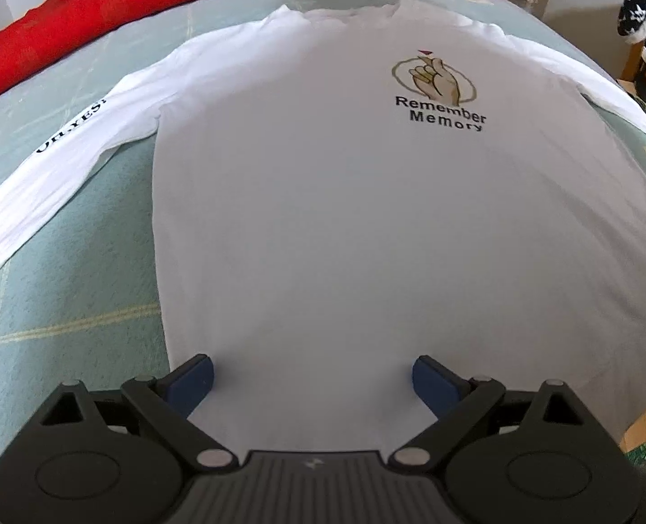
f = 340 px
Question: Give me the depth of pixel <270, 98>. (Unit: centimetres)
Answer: 23.7

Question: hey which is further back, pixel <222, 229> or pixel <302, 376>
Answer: pixel <222, 229>

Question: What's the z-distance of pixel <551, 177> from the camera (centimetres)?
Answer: 20.6

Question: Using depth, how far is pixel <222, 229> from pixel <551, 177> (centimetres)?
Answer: 23.2

